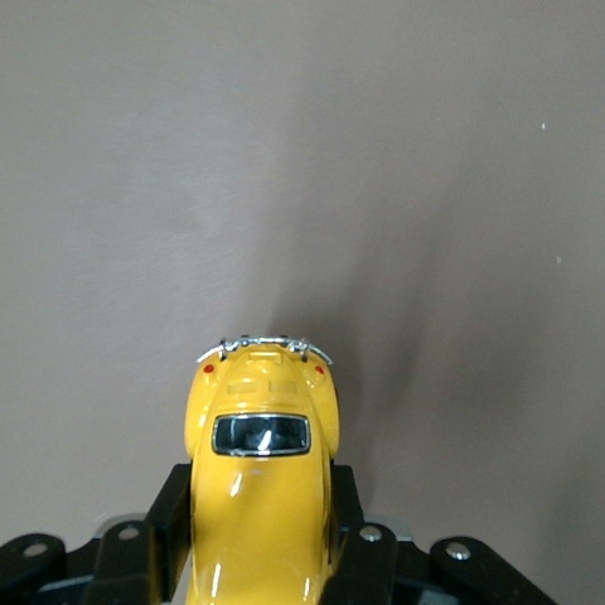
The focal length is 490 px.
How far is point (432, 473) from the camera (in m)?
0.22
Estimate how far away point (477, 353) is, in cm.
21.1
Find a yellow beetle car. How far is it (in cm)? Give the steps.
Pixel: (261, 419)
Opposite edges: (192, 470), (329, 470)
Apparent span = 329 - 192 = 137 px
Actual span ≈ 3.7 cm
Distance from the camera = focal length · actual span / apparent span = 490 · 3.7 / 137 = 13.2 cm
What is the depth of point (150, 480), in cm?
21.5
